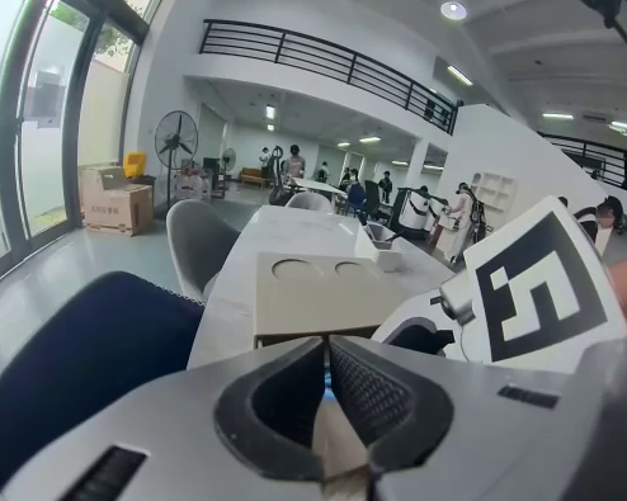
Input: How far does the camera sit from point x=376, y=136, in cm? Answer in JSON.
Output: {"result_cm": 448}
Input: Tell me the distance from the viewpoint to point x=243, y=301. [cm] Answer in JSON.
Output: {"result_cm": 28}
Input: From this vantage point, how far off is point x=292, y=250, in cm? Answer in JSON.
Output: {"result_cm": 48}
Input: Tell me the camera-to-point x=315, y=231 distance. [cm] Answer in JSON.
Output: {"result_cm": 66}
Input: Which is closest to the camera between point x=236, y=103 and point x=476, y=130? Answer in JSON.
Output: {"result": "point x=476, y=130"}
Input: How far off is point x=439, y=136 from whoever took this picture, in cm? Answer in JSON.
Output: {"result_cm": 354}
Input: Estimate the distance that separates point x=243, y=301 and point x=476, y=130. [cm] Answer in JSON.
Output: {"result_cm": 525}
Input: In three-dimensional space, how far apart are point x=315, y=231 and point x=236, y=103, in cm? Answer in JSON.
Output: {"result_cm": 549}
